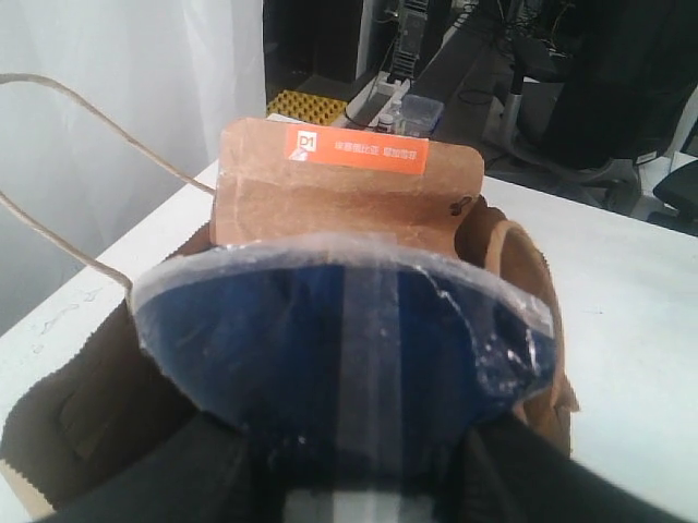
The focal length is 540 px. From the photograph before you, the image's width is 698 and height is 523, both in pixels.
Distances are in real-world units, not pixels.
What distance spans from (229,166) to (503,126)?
1.66 metres

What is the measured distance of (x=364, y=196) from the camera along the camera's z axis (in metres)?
0.24

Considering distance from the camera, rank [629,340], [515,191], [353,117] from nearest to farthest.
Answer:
[629,340] → [515,191] → [353,117]

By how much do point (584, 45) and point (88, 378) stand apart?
1.58m

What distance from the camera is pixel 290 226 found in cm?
23.5

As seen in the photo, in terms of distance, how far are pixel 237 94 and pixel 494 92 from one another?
3.844ft

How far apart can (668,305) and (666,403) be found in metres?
0.15

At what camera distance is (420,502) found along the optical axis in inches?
2.47

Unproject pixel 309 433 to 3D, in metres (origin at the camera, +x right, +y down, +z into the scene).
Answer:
(-0.006, 0.028, 0.078)

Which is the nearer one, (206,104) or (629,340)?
(629,340)

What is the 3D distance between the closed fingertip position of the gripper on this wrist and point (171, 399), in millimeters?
173

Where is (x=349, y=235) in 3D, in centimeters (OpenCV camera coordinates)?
(0.1, -0.1, 24.5)

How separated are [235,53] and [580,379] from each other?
0.72 metres

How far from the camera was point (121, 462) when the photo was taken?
239mm

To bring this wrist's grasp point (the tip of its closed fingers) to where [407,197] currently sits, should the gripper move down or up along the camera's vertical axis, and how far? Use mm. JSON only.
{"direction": "up", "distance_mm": 50}

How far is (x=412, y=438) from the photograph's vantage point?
77 millimetres

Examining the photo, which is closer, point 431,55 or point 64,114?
point 64,114

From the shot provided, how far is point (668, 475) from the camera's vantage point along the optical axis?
18.32 inches

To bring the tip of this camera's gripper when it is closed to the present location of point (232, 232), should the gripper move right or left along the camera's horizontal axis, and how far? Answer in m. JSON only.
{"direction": "left", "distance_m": 0.050}

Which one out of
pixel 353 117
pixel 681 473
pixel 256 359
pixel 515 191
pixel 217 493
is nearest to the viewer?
pixel 217 493

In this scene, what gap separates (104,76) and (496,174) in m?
1.61

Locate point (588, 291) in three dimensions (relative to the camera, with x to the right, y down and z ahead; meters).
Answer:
(0.284, 0.064, 0.638)

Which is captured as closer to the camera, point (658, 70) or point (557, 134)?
point (658, 70)

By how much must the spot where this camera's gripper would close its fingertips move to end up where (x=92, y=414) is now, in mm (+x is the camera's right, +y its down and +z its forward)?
(-101, 37, 90)

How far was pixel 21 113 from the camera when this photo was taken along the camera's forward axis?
1.846 ft

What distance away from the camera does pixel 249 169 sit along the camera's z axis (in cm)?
22.1

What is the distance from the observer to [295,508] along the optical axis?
0.06 m
